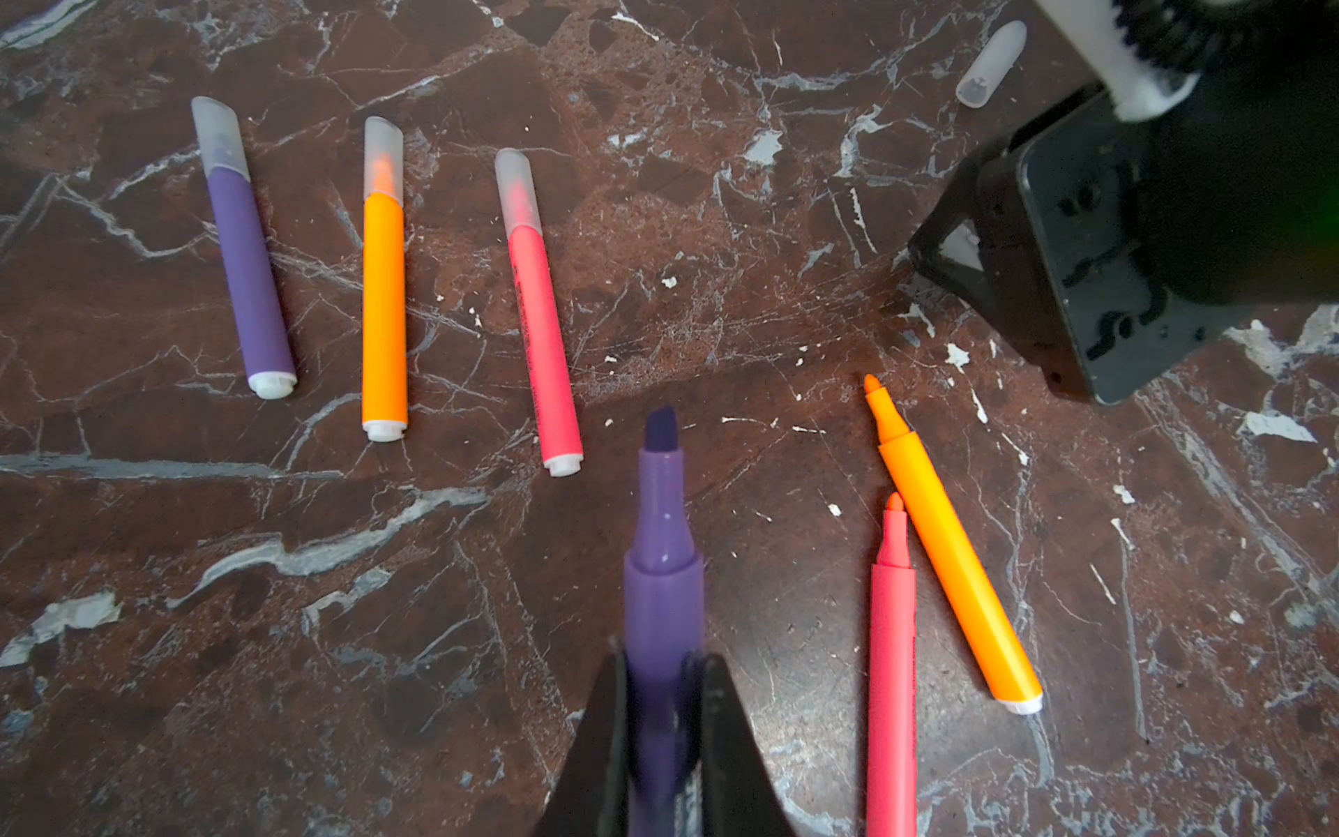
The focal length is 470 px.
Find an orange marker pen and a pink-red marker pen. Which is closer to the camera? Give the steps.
Orange marker pen: at (383, 141), depth ≈ 21.0 cm
Pink-red marker pen: at (546, 358), depth ≈ 18.8 cm
Comparison: 18.8 < 21.0
Closer: pink-red marker pen
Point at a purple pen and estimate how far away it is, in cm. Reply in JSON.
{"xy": [272, 376], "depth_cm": 18.8}
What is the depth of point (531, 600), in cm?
18.2
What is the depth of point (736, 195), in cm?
21.6
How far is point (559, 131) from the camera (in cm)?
22.3
